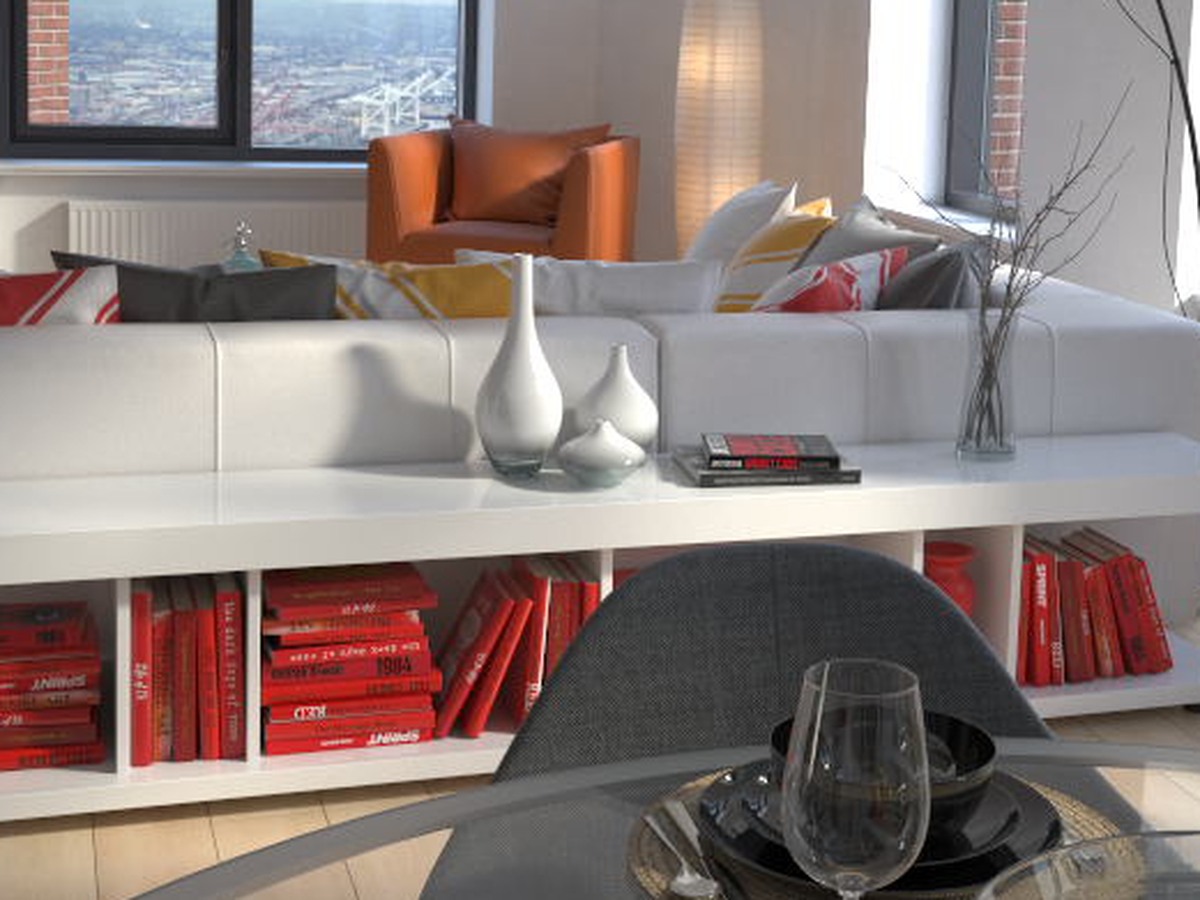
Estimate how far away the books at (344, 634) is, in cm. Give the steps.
Endpoints: (265, 636), (424, 629)
Physical size ≈ 27.5 cm
Size in the image = √((424 − 265)² + (636 − 629)²) = 159 px
Focal length ≈ 2040 px
Depth = focal length × physical size / size in the image = 2040 × 27.5 / 159 = 352.8 cm
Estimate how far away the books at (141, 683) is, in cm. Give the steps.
Endpoints: (141, 578), (142, 766)
Physical size ≈ 31.3 cm
Size in the image = √((142 − 141)² + (766 − 578)²) = 188 px
Depth = focal length × physical size / size in the image = 2040 × 31.3 / 188 = 339.6 cm
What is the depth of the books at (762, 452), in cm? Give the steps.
Endpoints: (702, 452), (838, 452)
Physical size ≈ 25.0 cm
Size in the image = 838 − 702 = 136 px
Depth = focal length × physical size / size in the image = 2040 × 25.0 / 136 = 375.0 cm
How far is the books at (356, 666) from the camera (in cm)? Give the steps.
Endpoints: (261, 670), (430, 657)
Physical size ≈ 29.5 cm
Size in the image = √((430 − 261)² + (670 − 657)²) = 169 px
Depth = focal length × physical size / size in the image = 2040 × 29.5 / 169 = 356.1 cm
